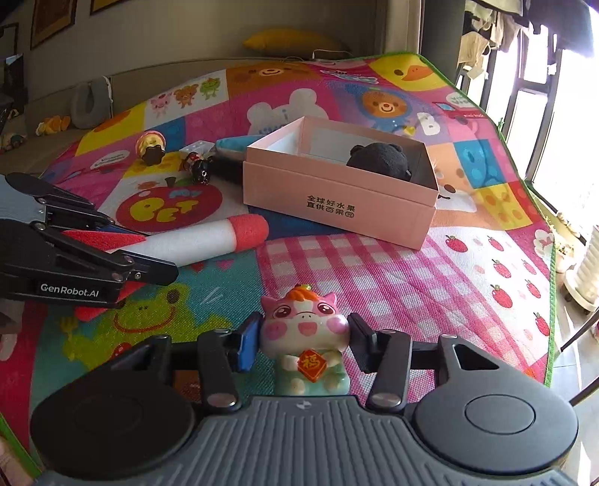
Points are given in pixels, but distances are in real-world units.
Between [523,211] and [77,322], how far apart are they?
0.636 m

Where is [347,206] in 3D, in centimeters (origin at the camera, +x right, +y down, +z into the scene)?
(4.3, -4.3, 26.7)

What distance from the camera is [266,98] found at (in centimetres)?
46.8

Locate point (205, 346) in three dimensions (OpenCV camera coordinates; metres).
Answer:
(-0.031, 0.030, 0.081)

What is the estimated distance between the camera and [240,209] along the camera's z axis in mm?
301

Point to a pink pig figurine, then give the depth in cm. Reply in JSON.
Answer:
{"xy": [305, 336], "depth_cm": 11.4}

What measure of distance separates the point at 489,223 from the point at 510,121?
2.960m

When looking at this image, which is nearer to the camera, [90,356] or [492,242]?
[90,356]

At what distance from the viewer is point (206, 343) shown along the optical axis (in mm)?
83

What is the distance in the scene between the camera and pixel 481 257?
0.276m

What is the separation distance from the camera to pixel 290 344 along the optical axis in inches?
4.43

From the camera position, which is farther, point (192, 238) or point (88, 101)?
point (88, 101)

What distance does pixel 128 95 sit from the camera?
1059mm

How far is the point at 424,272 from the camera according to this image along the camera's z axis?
241mm

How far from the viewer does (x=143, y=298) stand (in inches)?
7.38

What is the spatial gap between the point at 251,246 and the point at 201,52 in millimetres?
1407

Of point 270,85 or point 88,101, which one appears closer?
point 270,85

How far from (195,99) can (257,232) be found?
42.7 cm
